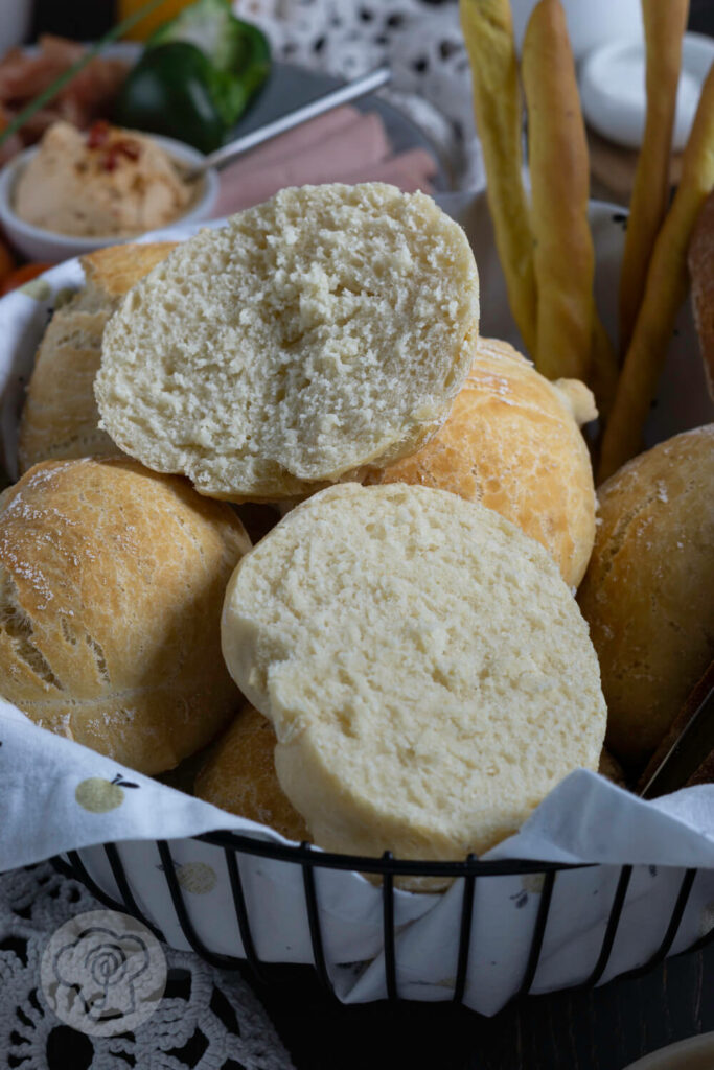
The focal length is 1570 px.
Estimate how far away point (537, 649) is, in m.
0.422
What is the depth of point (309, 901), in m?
0.402
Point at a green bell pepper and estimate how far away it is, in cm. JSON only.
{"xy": [180, 96], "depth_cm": 69.3}
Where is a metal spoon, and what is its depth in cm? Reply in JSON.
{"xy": [293, 119], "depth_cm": 68.2}
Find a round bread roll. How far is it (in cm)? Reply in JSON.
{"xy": [411, 670], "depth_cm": 41.5}
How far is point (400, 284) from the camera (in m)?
0.444
